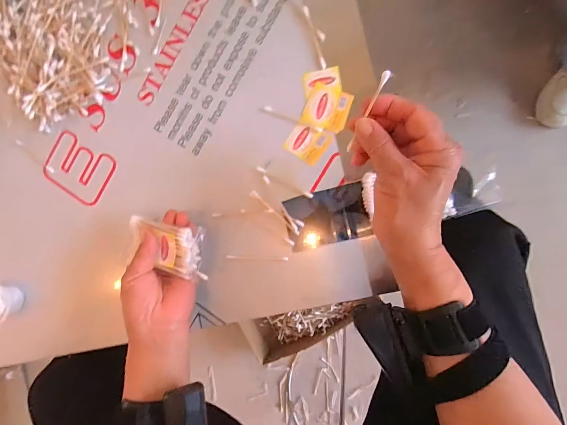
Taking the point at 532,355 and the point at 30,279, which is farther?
the point at 30,279

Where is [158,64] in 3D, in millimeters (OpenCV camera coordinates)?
(-152, -180, 404)

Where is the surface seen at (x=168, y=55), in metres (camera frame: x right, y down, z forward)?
(-0.139, -0.190, 0.401)

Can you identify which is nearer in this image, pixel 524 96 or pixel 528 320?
pixel 528 320

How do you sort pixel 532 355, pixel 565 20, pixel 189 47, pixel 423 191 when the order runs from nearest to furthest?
pixel 423 191, pixel 532 355, pixel 189 47, pixel 565 20

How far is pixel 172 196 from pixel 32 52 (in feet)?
0.84

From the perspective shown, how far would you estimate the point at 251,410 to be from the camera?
2.721 feet

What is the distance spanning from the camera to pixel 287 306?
0.37 meters

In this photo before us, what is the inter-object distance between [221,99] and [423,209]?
0.27 metres

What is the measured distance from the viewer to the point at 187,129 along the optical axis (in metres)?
0.40

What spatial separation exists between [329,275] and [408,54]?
747mm

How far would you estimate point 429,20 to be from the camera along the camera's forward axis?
0.80m

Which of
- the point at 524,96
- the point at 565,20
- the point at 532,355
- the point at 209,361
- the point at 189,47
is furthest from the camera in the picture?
the point at 209,361

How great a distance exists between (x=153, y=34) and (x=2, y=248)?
0.36 meters

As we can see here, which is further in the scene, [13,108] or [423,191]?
[13,108]

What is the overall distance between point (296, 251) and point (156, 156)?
201mm

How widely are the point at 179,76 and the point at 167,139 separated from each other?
0.08 metres

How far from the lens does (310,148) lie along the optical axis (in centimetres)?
36.7

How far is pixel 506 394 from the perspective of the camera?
0.22 meters

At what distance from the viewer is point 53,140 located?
0.43 m

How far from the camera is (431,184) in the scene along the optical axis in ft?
0.76

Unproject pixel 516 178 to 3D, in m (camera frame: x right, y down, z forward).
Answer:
(0.795, -0.117, 1.099)

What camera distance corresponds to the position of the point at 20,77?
0.41m
